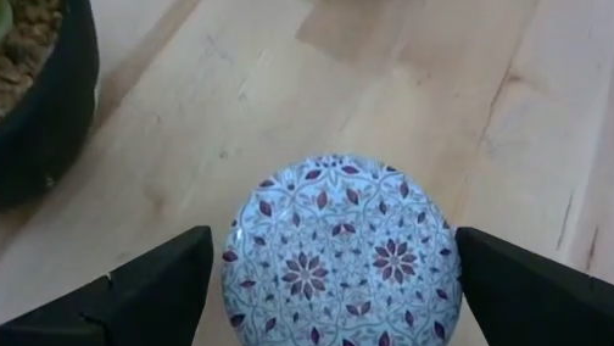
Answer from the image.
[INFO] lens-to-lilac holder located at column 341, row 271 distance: 102 mm
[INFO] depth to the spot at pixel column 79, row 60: 105 mm
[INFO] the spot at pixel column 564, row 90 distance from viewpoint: 188 mm
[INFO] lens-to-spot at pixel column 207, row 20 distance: 172 mm
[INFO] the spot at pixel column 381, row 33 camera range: 183 mm
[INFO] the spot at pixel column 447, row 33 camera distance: 189 mm
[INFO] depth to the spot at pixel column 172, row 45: 165 mm
